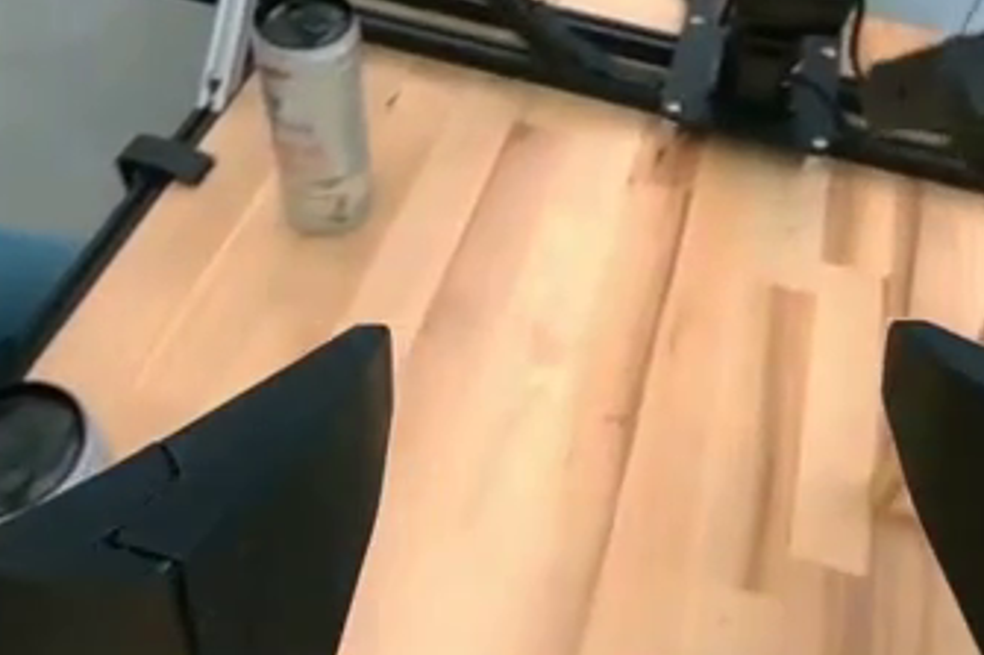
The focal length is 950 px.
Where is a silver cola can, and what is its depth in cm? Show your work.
Location: (309, 57)
Edges: (270, 119), (363, 110)
Size in the image = √((363 − 270)² + (119 − 110)²) = 93 px
Actual size ≈ 5.2 cm
Distance = focal length × actual size / size in the image = 950 × 5.2 / 93 = 53.1 cm
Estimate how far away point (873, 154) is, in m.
0.693
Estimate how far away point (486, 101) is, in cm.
70.9
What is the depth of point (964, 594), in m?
0.090
